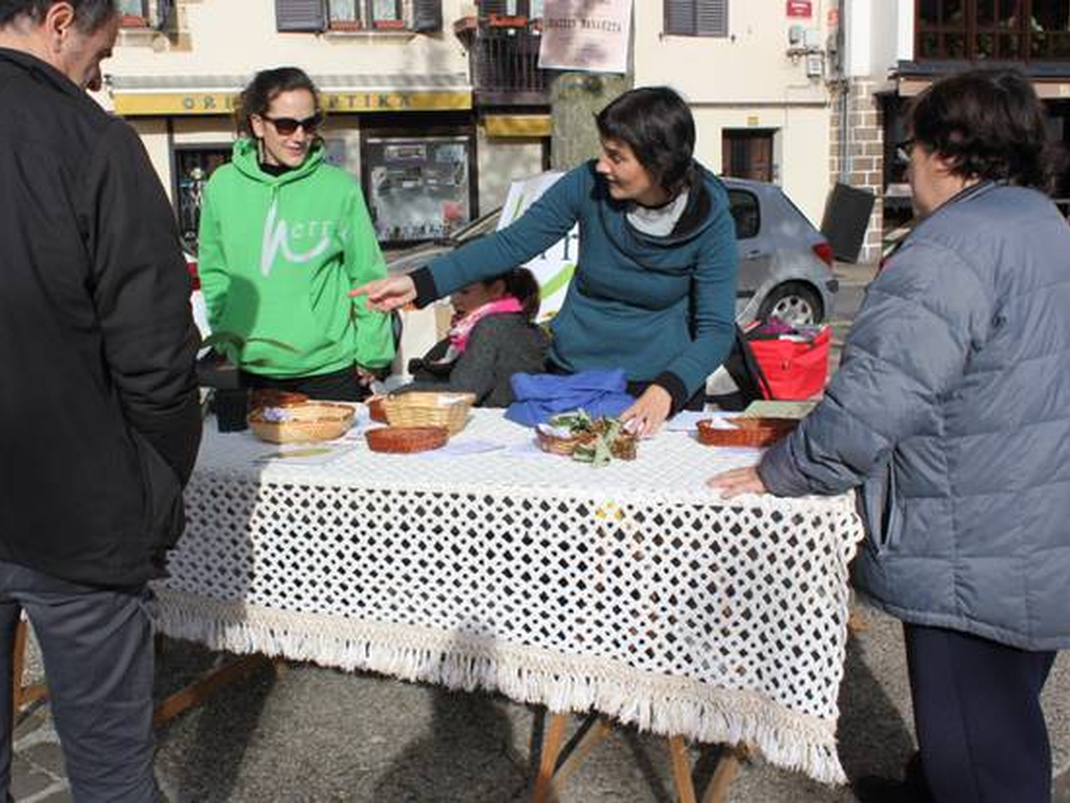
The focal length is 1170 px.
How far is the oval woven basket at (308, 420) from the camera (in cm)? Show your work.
Edges: (248, 426), (355, 417)
Real span ≈ 29.0 cm
Apparent span = sqrt((355 - 248)^2 + (426 - 417)^2) = 107 px
Distance = focal length * real span / apparent span = 1170 * 29.0 / 107 = 317.1 cm
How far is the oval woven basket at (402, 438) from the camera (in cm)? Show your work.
Edges: (365, 440), (448, 440)
Real span ≈ 21.3 cm
Apparent span = 448 - 365 = 83 px
Distance = focal length * real span / apparent span = 1170 * 21.3 / 83 = 300.3 cm
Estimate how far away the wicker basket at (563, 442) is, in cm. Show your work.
Edges: (533, 431), (592, 441)
Real span ≈ 14.4 cm
Apparent span = sqrt((592 - 533)^2 + (441 - 431)^2) = 60 px
Distance = focal length * real span / apparent span = 1170 * 14.4 / 60 = 280.8 cm
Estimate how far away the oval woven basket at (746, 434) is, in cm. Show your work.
Edges: (696, 424), (795, 427)
Real span ≈ 24.6 cm
Apparent span = sqrt((795 - 696)^2 + (427 - 424)^2) = 99 px
Distance = focal length * real span / apparent span = 1170 * 24.6 / 99 = 290.7 cm
